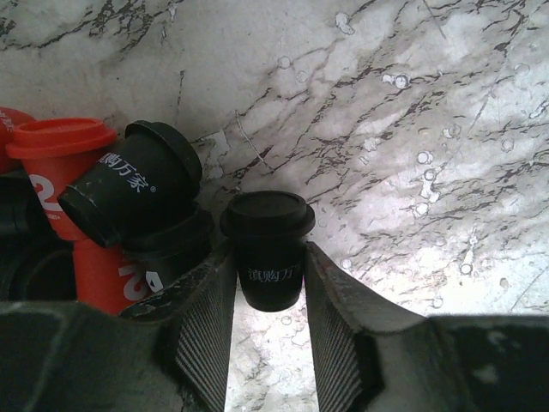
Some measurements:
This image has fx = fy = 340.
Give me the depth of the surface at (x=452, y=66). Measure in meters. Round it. Depth: 0.13 meters.
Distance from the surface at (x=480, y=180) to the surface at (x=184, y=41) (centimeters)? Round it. roughly 14 centimeters
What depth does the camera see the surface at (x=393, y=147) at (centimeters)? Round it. It's about 14 centimeters away.
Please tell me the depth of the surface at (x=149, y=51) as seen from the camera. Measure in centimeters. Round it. Somewhere near 14 centimeters.
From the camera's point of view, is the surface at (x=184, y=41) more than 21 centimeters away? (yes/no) No.
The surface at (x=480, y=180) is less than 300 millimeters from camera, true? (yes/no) Yes.
